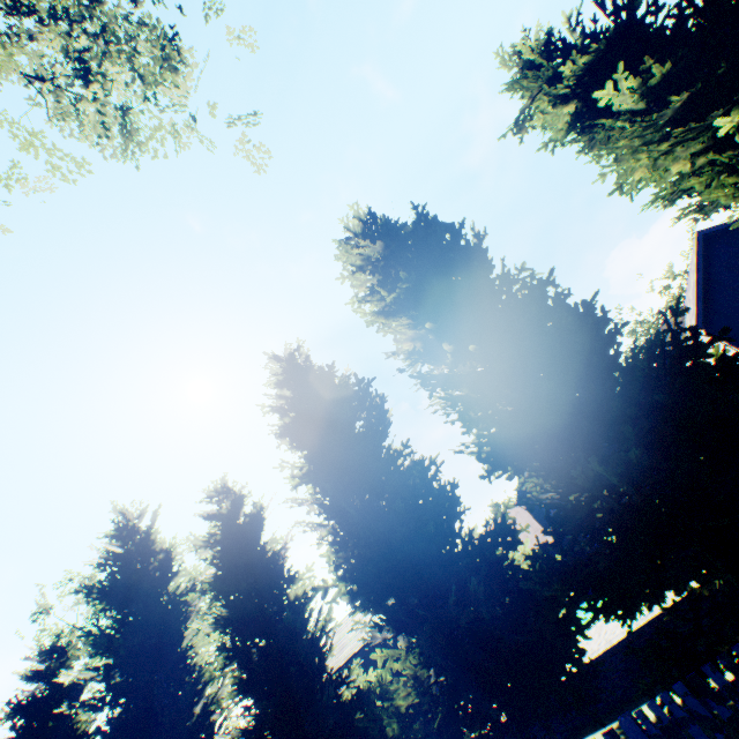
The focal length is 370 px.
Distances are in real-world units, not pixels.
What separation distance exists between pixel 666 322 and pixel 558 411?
1.96 metres

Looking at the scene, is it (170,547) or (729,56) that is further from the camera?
(170,547)

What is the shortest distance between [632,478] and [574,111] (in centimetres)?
890

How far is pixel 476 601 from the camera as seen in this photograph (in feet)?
21.1

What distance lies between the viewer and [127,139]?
27.9ft

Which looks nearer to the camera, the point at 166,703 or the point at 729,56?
the point at 729,56

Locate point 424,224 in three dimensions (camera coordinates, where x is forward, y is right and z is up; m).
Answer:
(7.63, 1.13, 2.99)

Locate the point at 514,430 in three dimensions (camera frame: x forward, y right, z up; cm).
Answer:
(677, 265, -111)

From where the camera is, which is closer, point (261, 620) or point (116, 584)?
point (261, 620)

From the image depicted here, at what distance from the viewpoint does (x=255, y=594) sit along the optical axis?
35.3ft

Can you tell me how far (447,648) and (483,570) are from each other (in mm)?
1419

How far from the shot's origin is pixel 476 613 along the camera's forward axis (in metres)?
6.65

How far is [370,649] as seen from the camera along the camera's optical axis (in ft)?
129

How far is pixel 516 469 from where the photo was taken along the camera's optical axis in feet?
22.2

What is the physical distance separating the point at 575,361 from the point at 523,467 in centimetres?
232

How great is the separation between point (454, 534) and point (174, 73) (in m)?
12.5

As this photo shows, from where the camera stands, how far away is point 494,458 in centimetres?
693

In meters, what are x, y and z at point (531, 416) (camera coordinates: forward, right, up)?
(6.88, 3.02, -0.87)

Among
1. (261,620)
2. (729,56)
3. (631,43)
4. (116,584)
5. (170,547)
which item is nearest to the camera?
(729,56)

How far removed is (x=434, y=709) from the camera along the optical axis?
6609 millimetres

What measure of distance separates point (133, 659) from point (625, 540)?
1543 centimetres

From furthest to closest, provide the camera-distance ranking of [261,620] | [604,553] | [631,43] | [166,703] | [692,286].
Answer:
[692,286], [166,703], [261,620], [631,43], [604,553]

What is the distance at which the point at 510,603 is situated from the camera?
737 centimetres
